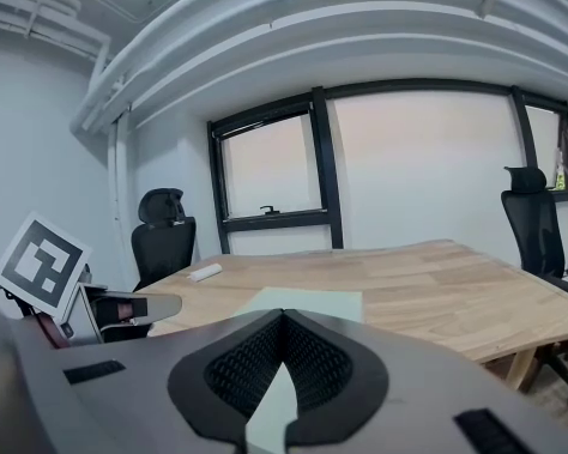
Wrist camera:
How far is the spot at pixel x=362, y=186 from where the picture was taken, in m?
Around 1.059 m
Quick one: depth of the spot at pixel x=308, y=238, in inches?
Around 47.5 in
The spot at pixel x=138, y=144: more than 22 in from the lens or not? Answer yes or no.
Yes
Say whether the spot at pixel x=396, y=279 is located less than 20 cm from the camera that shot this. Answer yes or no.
No
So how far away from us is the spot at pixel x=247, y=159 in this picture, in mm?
Around 1276 mm
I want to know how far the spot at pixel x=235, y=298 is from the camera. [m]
Around 0.513 m
